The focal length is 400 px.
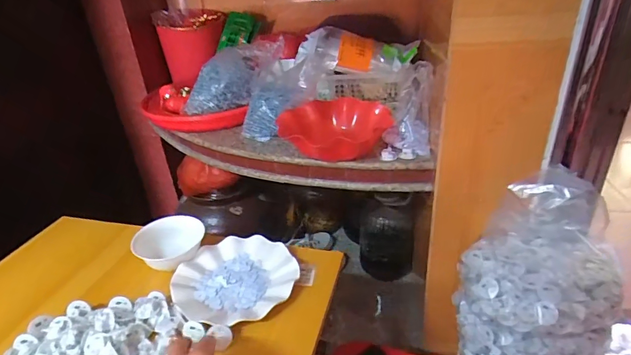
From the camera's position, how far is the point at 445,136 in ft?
2.168

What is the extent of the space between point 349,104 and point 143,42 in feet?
2.169

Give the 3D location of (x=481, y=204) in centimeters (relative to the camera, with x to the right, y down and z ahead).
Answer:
(31.2, 5.2, 75.1)

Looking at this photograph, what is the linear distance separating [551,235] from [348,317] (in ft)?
1.952

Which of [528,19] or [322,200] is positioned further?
[322,200]

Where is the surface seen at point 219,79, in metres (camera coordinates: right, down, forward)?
(-0.226, -0.231, 0.940)

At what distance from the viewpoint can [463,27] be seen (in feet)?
1.891

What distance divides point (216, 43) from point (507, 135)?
919mm

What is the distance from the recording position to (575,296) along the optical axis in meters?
0.589

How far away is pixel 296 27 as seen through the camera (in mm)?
1361

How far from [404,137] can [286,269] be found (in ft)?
1.188

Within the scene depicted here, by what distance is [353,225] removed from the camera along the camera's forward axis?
1403 mm

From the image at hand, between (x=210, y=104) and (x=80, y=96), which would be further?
(x=80, y=96)

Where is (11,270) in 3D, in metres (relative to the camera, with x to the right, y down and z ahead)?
(-0.525, 0.161, 0.690)

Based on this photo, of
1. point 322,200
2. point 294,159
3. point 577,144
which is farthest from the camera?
point 322,200

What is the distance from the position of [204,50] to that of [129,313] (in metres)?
0.888

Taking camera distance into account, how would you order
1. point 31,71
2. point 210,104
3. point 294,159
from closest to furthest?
point 294,159
point 210,104
point 31,71

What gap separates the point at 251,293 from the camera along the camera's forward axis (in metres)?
0.600

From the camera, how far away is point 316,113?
862mm

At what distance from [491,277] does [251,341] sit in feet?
1.262

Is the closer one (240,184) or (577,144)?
(577,144)

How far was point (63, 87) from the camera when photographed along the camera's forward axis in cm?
111.5

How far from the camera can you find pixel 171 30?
116.3 cm
